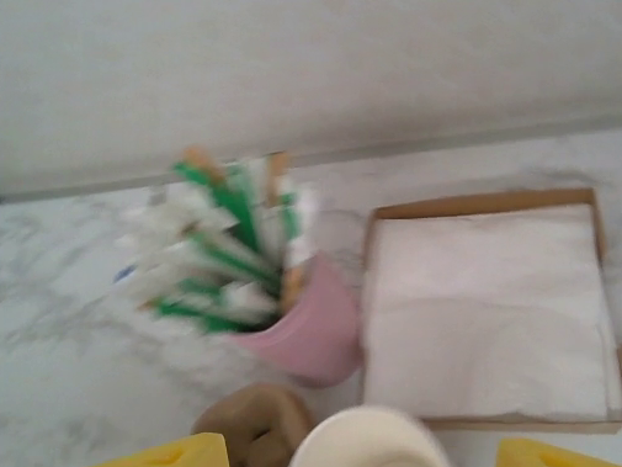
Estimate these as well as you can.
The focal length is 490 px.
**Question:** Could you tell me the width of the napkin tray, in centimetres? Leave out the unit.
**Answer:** 21.0

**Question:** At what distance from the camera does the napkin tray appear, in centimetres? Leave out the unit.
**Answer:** 42.1

